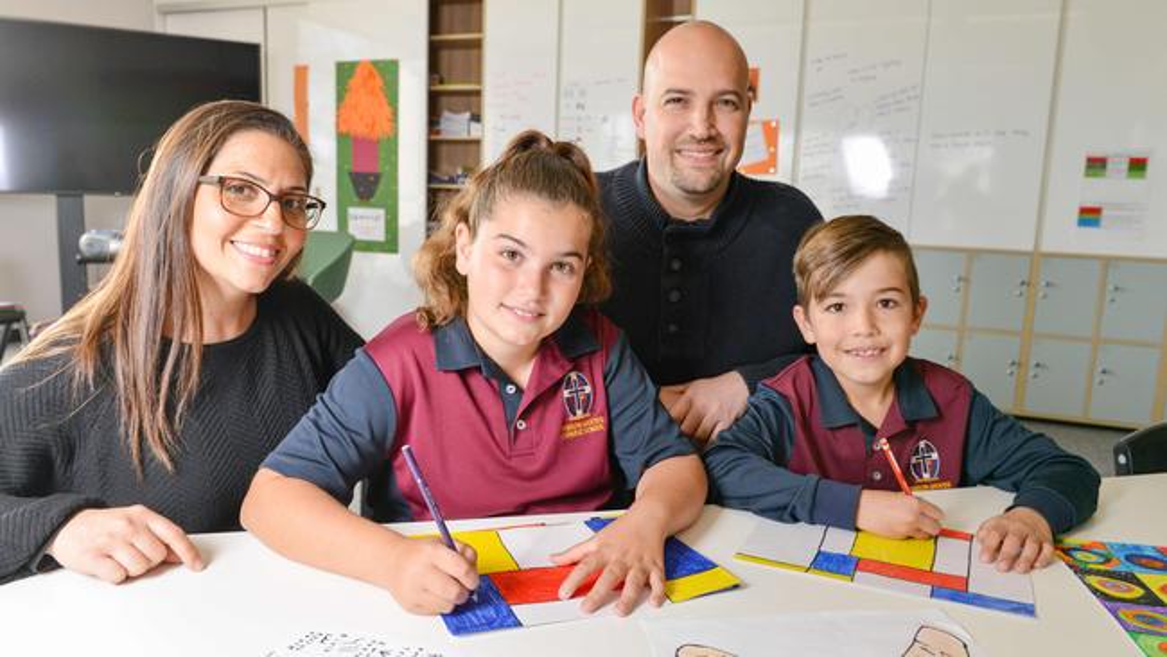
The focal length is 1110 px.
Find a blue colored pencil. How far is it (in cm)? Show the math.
Location: (429, 503)
Endpoints: (404, 447), (476, 600)
Size in the image = sqrt((476 - 404)^2 + (600 - 447)^2) = 169 px
Actual size: about 14.7 cm
Depth = focal length * actual size / size in the image = 1110 * 14.7 / 169 = 96.6 cm
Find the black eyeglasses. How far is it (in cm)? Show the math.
Location: (261, 200)
Endpoints: (200, 183), (320, 214)
Size in the image = sqrt((320 - 200)^2 + (214 - 183)^2) = 124 px
Actual size: about 14.2 cm
Depth = focal length * actual size / size in the image = 1110 * 14.2 / 124 = 127.1 cm
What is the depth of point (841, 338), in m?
1.382
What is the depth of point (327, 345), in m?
1.449
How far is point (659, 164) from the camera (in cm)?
173.9
